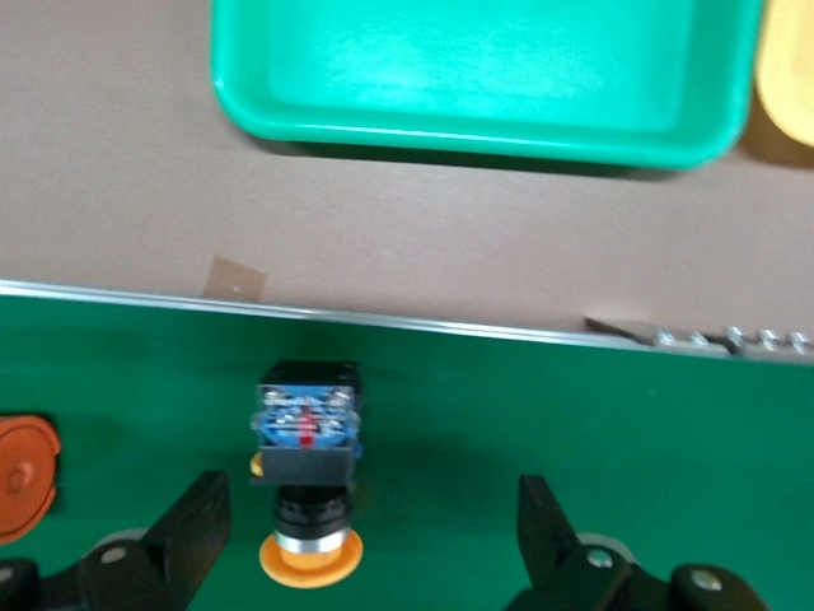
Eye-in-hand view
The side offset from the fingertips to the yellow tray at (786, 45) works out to 18.5cm right.
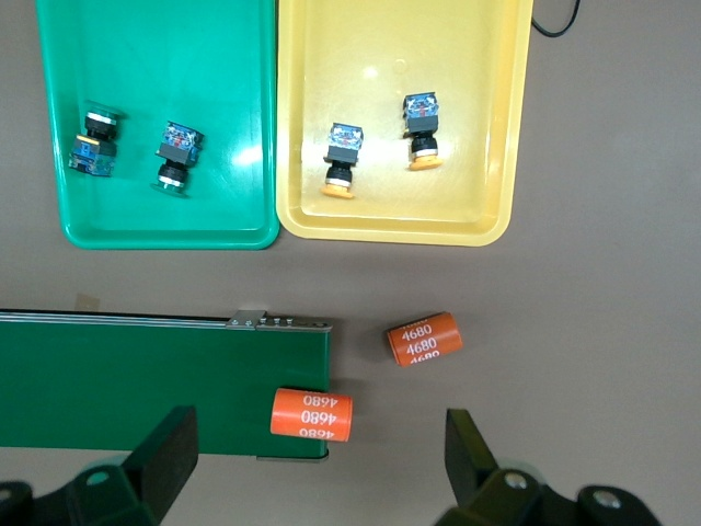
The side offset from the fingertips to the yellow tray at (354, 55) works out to 1.5cm right.
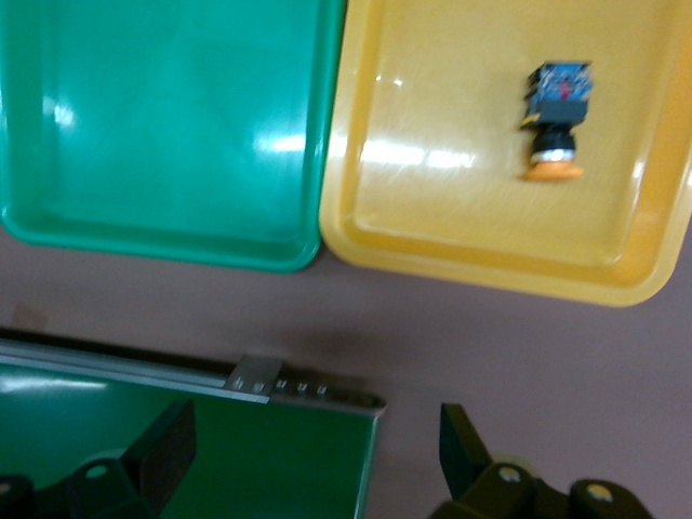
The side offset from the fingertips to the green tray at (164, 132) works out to 13.3cm left.
